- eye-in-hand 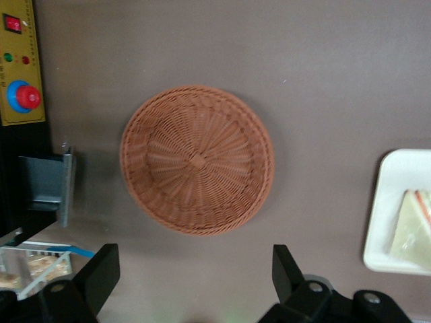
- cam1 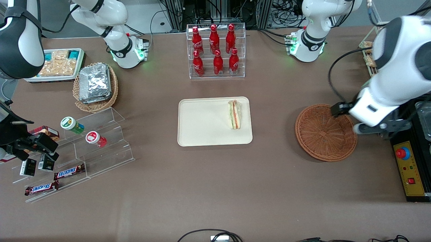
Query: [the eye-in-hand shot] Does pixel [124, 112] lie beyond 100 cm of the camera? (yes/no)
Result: No.
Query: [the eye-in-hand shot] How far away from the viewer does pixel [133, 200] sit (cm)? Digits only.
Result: 59.1
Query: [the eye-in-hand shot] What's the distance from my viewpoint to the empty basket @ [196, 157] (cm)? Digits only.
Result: 52.5
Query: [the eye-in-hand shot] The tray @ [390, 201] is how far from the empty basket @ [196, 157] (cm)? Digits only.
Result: 39.4
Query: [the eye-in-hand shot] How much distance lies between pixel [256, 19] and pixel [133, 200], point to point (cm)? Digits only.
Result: 44.5
